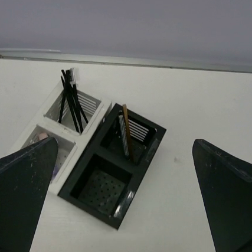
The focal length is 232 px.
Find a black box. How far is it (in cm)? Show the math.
Location: (89, 206)
Endpoints: (87, 212), (142, 117)
Size in pixels = sqrt((142 - 87)**2 + (212 - 117)**2) = 110 px
Actual size ~ 18.3 cm
Depth = focal length * actual size / size in pixels = 232 * 18.3 / 110 = 38.6 cm
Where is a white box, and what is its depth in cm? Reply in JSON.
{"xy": [99, 105], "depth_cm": 42.2}
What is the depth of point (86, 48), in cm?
62.1
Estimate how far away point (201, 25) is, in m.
0.55
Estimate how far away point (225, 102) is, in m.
0.61
